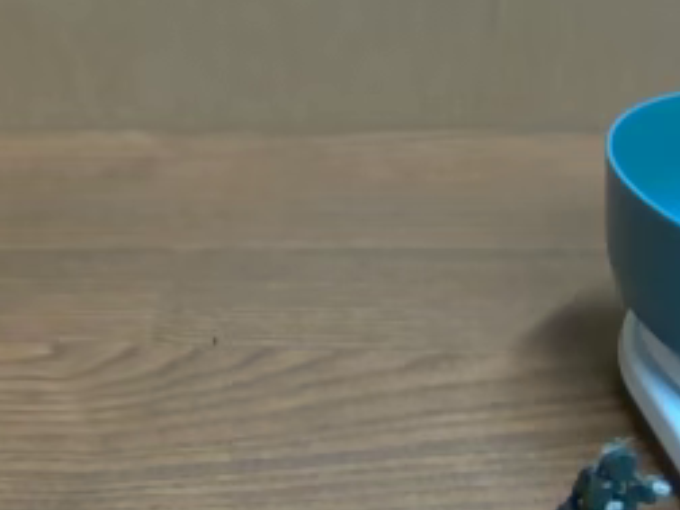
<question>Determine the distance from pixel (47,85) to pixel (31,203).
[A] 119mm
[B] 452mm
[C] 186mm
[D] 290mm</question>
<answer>[A]</answer>
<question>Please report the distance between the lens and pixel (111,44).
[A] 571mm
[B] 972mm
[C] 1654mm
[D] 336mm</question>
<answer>[A]</answer>
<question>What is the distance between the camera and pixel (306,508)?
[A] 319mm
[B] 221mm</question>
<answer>[A]</answer>
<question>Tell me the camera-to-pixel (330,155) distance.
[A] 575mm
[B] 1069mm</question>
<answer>[A]</answer>
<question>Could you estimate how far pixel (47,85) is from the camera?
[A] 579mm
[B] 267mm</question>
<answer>[A]</answer>
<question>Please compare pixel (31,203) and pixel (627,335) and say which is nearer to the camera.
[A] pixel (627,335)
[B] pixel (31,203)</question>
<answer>[A]</answer>
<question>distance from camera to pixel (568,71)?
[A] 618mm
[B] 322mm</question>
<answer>[A]</answer>
